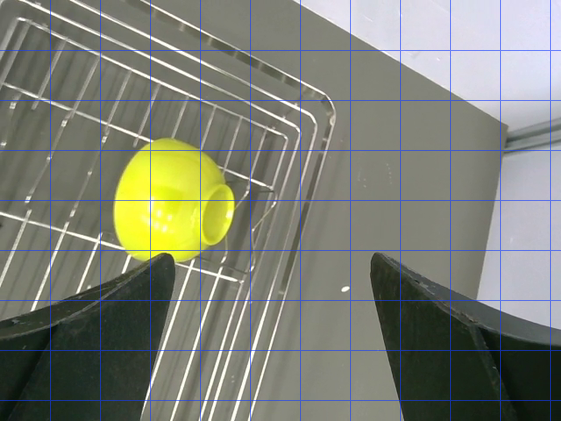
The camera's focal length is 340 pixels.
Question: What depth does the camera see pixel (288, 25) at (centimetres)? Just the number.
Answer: 43.1

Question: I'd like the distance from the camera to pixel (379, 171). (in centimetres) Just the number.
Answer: 46.7

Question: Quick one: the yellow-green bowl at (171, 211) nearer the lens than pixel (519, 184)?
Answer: yes

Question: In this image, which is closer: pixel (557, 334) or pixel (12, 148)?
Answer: pixel (557, 334)

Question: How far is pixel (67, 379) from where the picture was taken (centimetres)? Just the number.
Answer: 7.4

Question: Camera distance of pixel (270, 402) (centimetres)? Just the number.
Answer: 39.7

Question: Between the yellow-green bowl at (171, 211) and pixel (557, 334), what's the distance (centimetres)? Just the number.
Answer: 24.4

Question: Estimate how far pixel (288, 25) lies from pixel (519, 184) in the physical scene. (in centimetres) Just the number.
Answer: 45.0

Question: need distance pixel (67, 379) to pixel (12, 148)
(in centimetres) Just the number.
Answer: 33.6

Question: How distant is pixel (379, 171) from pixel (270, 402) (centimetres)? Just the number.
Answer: 32.0

